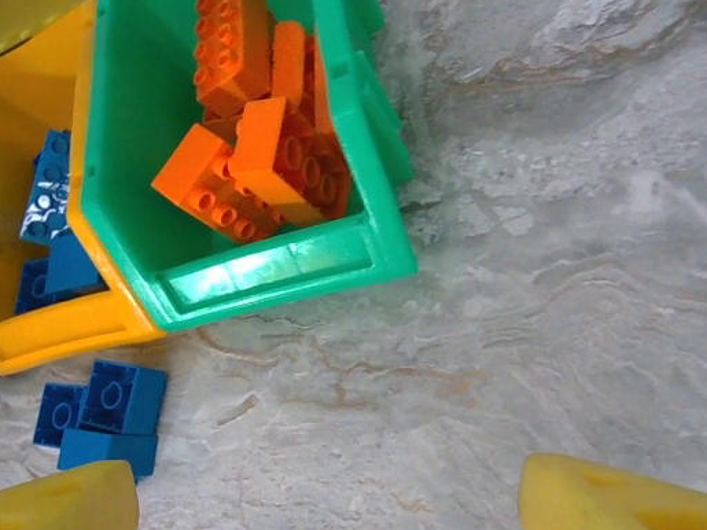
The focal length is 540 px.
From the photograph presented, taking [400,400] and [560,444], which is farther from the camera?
[400,400]

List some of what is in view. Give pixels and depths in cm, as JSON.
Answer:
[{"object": "yellow-orange bin", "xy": [19, 328], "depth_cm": 25.9}]

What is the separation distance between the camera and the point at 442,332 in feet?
0.722

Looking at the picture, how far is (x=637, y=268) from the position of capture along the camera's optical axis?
199mm

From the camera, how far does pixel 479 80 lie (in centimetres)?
24.9

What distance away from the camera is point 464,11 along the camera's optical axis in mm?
263

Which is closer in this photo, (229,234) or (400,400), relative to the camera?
(400,400)

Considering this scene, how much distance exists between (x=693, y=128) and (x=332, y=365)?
0.550ft

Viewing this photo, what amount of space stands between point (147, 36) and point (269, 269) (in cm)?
14.7

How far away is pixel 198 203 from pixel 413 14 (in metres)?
0.152

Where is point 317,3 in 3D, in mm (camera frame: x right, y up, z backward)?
(-13, 94, -194)

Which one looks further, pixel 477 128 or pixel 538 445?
pixel 477 128

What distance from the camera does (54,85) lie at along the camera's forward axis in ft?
1.035

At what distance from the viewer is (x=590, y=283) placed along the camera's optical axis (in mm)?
203

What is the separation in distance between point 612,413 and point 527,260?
0.208 ft

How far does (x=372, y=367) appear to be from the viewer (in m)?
0.227

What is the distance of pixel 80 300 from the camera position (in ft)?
0.801

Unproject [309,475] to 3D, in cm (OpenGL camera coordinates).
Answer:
(-1.9, -8.9, -22.3)
